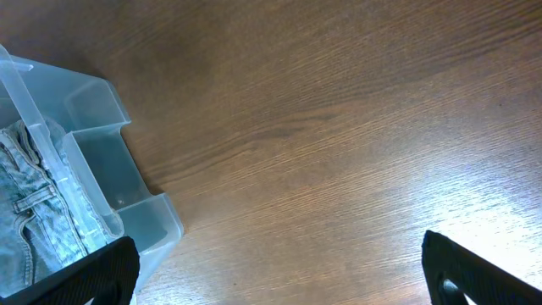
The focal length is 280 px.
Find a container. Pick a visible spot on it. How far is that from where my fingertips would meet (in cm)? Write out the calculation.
Where the fingertips would meet: at (267, 252), depth ≈ 9.5 cm
Container: at (46, 91), depth ≈ 30.2 cm
Ahead = object depth - fingertip depth = 30.2 - 9.5 = 20.7 cm
Right of the fingertips ≈ -24.7 cm
Down from the fingertips ≈ -10.1 cm
Straight-line distance = √(ahead² + right² + down²) = √(20.7² + (-24.7)² + (-10.1)²) = 33.8 cm
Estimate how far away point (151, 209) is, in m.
0.35
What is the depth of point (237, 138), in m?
0.34
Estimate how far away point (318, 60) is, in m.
0.30
